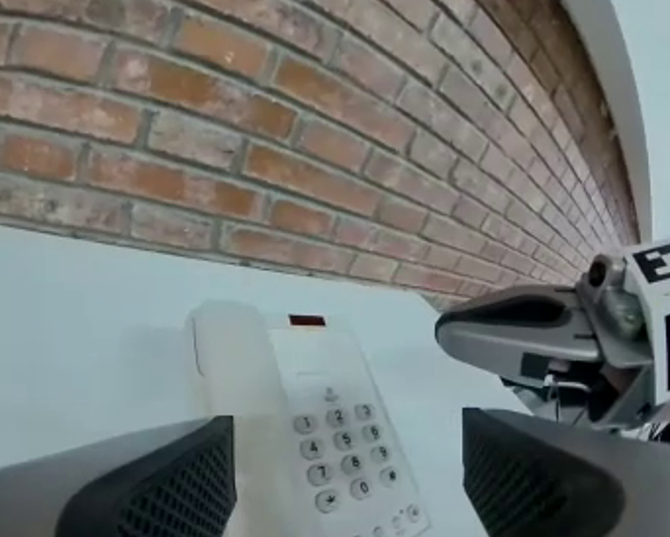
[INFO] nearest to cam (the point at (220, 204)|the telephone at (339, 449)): The telephone at (339, 449).
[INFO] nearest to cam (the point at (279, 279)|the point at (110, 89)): The point at (110, 89).
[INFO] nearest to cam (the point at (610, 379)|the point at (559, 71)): The point at (610, 379).
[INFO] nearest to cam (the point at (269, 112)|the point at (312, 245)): The point at (269, 112).
